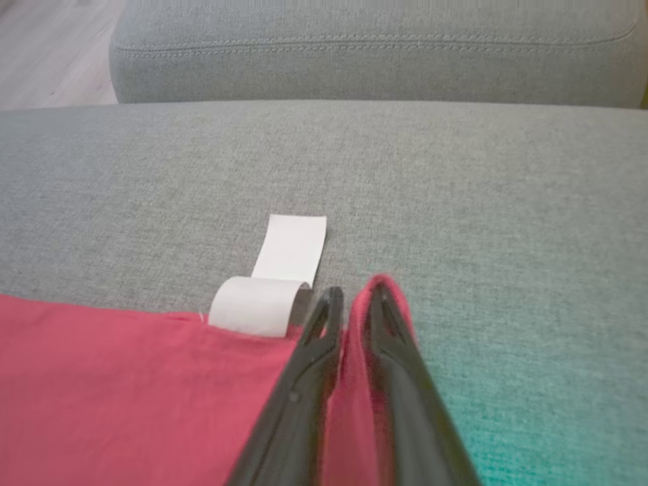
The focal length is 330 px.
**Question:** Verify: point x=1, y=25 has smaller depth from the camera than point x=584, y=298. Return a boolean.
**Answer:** false

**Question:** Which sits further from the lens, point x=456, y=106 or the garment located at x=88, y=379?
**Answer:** point x=456, y=106

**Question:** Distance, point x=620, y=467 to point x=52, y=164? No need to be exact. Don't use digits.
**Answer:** two hundred eighty-five millimetres

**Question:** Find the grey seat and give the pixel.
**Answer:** x=526, y=202

